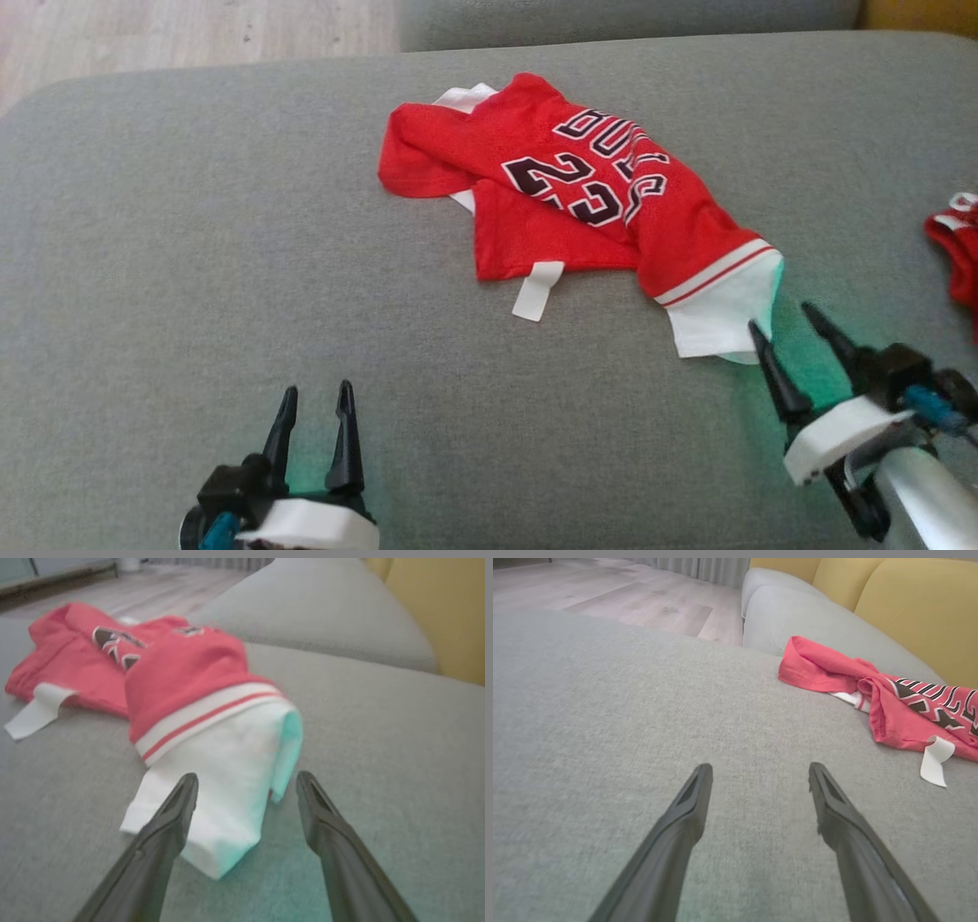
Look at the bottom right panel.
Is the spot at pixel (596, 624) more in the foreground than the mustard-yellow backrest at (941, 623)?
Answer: Yes
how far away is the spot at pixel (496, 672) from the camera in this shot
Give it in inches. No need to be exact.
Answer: Approximately 8 inches
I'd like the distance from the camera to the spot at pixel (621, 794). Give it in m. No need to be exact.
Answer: Approximately 0.14 metres
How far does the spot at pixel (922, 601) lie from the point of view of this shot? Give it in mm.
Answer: Approximately 876 millimetres
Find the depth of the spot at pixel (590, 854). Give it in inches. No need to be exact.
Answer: Approximately 5 inches
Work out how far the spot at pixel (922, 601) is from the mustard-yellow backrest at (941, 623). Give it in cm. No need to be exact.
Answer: Approximately 18 centimetres
